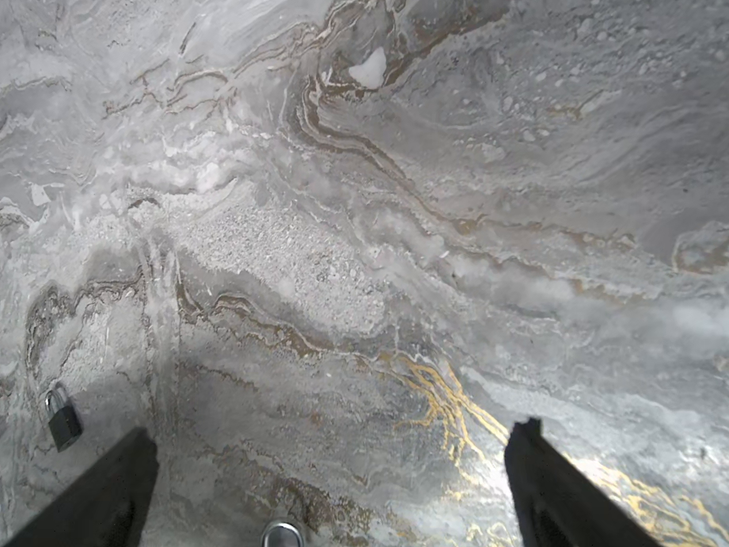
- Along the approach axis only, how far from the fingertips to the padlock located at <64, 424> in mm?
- I'd say 180mm.
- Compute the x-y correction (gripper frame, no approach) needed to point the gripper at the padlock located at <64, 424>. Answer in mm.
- Move 240mm to the left and 219mm down.
